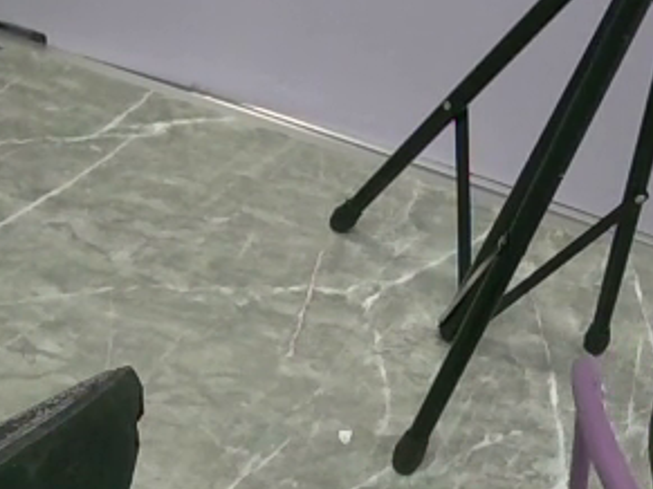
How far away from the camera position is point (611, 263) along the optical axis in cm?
57.5

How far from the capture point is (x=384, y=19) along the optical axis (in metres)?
0.688

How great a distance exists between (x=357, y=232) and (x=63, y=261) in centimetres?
21.2

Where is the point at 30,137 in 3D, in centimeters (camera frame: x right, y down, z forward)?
(-20.8, -7.5, 65.5)

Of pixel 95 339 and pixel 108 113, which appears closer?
pixel 95 339

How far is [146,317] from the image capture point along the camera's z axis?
566mm

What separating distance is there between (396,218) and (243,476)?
26.5 cm

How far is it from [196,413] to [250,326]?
7.8cm

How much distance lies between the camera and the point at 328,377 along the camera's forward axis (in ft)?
1.856

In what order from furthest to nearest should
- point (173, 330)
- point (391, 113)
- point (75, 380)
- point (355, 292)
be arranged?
point (391, 113)
point (355, 292)
point (173, 330)
point (75, 380)

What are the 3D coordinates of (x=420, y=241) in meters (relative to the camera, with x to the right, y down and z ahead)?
(0.074, -0.002, 0.681)

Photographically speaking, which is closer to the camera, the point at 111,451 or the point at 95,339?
the point at 111,451

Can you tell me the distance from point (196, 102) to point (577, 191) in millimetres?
332

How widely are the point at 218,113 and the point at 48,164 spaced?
0.488ft

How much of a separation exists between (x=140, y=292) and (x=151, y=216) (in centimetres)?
7.1

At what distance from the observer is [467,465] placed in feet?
1.776

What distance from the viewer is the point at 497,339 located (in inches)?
24.69

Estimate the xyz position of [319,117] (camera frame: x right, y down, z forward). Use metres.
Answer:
(-0.004, -0.107, 0.757)

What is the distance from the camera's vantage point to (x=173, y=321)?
56.8 centimetres

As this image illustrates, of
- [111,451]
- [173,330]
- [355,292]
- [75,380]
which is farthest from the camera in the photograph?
[355,292]

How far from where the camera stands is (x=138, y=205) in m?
0.633

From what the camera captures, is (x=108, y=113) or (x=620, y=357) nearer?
(x=620, y=357)

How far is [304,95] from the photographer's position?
74.7 cm
